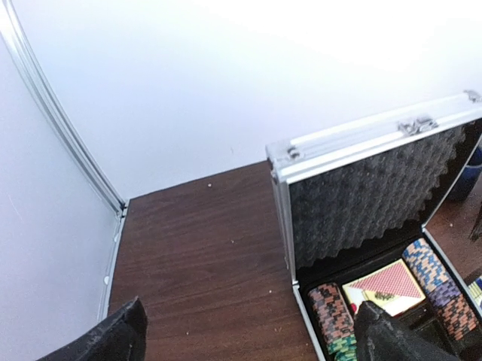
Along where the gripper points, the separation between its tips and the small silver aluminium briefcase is 113 mm.
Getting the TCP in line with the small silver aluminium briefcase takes 89 mm to the right and 9 mm up.
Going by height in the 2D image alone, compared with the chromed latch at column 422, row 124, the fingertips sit lower.
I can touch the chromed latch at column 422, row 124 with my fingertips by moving 109 mm to the right, 69 mm up and 75 mm forward.
